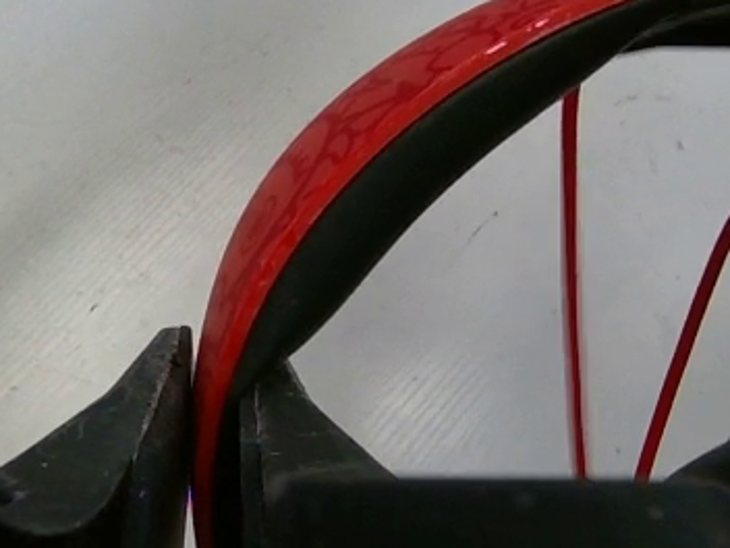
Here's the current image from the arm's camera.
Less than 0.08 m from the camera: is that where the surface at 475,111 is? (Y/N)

N

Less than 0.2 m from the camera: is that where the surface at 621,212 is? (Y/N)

N

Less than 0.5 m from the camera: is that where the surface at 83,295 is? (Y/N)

Y

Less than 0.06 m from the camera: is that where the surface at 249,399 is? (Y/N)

N

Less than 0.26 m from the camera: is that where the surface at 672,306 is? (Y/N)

N

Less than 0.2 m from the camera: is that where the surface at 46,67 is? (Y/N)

N

